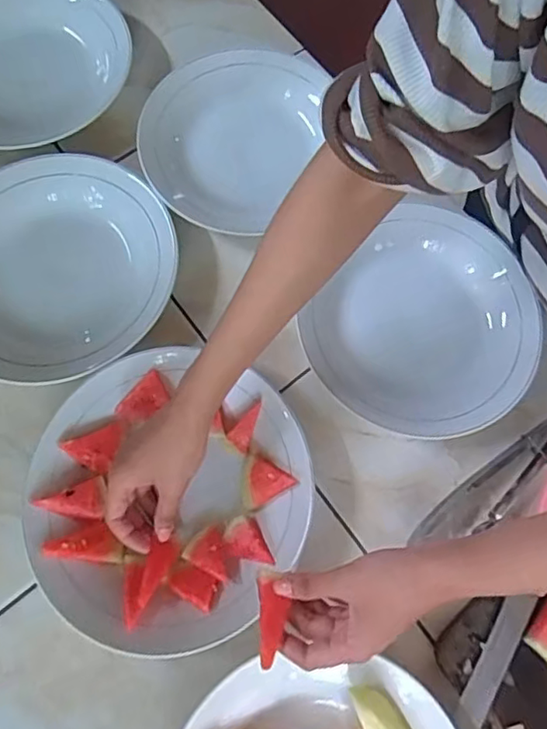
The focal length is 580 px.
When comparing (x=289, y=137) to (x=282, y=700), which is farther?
(x=289, y=137)

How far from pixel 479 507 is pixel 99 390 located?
1.142 feet

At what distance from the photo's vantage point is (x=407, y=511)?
1.755 feet

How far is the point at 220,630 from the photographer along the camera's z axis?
18.93 inches

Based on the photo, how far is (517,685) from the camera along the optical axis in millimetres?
495

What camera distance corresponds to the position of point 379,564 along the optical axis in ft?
1.378

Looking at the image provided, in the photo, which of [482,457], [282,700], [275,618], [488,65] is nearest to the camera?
[488,65]

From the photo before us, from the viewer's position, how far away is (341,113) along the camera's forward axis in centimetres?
32.8

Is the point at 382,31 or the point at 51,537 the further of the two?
the point at 51,537

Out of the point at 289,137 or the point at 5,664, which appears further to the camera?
the point at 289,137

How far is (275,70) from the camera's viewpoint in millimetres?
594

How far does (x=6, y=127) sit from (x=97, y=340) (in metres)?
0.269

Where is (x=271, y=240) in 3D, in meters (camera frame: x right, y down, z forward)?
(-0.001, -0.088, 0.396)

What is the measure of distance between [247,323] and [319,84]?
32.7 centimetres

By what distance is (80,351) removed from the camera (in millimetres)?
527

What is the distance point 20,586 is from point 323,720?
26.0 cm

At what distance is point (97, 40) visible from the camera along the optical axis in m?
0.602

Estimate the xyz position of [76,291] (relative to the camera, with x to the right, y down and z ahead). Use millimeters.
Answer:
(-182, -71, 545)

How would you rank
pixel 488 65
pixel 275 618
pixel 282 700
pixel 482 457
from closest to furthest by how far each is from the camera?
pixel 488 65 < pixel 275 618 < pixel 282 700 < pixel 482 457

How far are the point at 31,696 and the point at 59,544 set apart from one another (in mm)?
114

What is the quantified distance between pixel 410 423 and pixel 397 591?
0.153 m

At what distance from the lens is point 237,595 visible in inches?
19.40

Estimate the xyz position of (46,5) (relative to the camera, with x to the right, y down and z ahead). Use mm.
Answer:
(-249, -395, 594)
